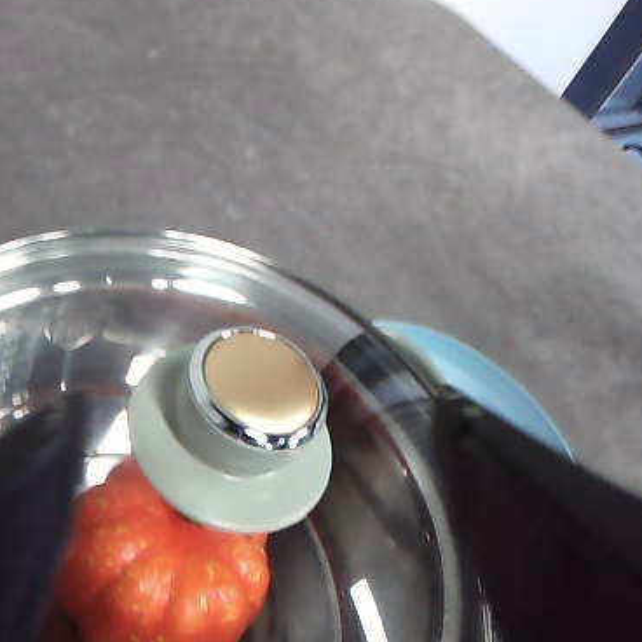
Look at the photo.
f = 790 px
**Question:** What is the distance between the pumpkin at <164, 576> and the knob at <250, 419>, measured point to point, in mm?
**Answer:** Estimated: 86 millimeters.

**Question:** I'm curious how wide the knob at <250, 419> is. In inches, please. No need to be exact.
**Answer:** Around 2 inches across.

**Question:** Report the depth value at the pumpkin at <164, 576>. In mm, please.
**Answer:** Somewhere near 277 millimeters.

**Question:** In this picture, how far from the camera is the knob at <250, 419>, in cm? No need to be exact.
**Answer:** Looks like 23 centimeters.

